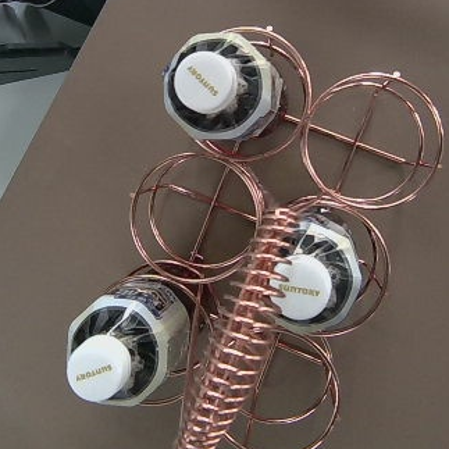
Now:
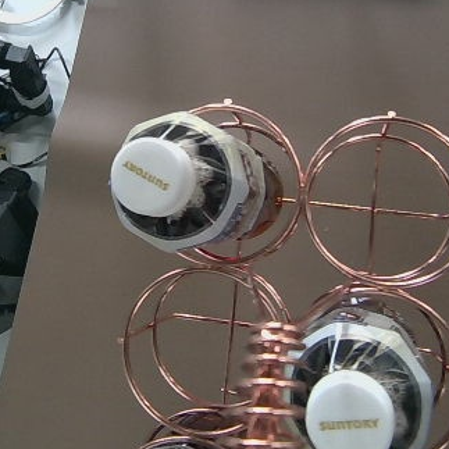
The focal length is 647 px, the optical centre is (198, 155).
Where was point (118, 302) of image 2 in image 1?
hidden
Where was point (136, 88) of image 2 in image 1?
out of view
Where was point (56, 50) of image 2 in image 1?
out of view
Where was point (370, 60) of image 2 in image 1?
out of view
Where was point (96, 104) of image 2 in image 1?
out of view
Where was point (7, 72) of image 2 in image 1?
out of view
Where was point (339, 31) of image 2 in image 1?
out of view
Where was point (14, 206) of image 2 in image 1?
out of view
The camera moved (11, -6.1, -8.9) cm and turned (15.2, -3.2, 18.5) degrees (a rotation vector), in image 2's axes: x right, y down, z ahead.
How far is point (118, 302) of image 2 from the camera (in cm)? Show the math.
Same point in image 1: hidden, so can't triangulate
Depth by eye ≈ 61.9 cm
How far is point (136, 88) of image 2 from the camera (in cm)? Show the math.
Same point in image 1: out of view, so can't triangulate
Depth by eye ≈ 66.0 cm
